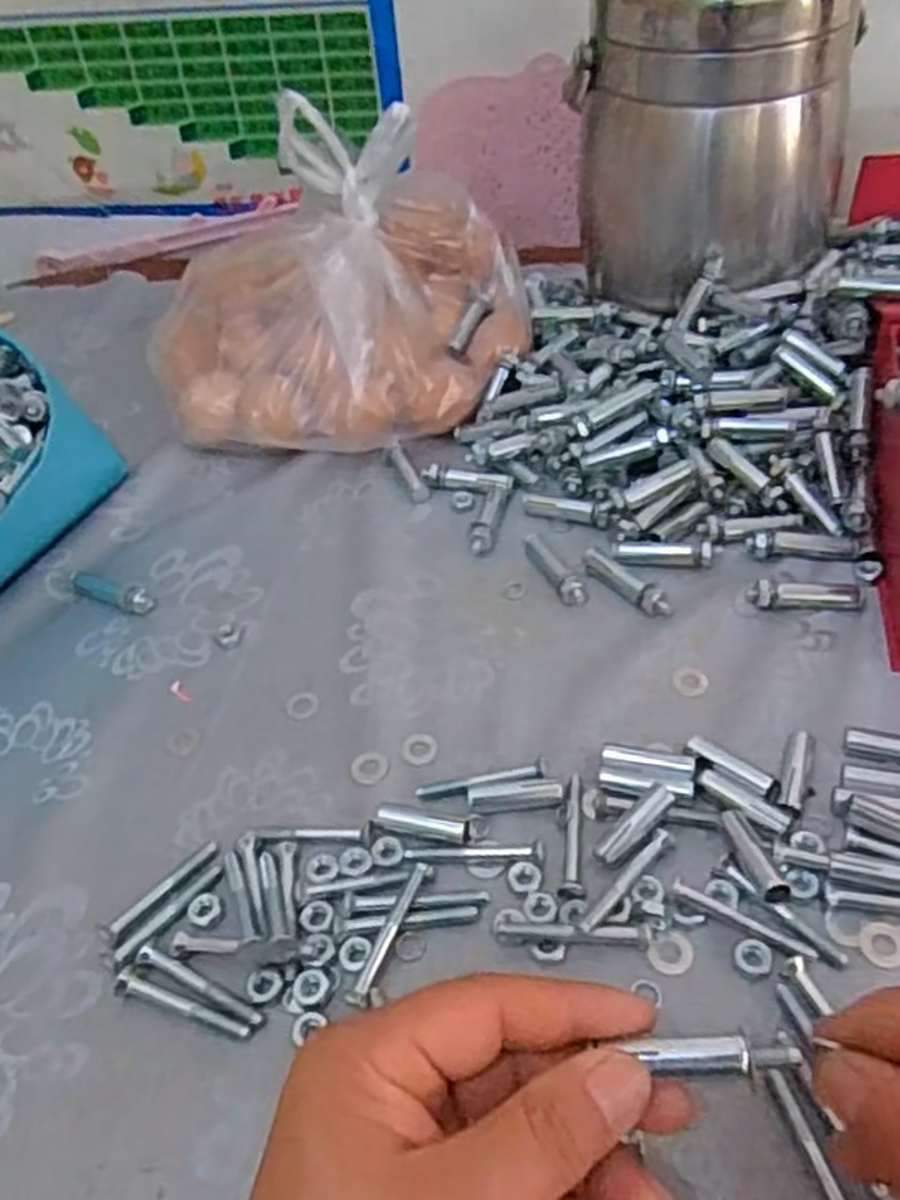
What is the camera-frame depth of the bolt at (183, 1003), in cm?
33.9
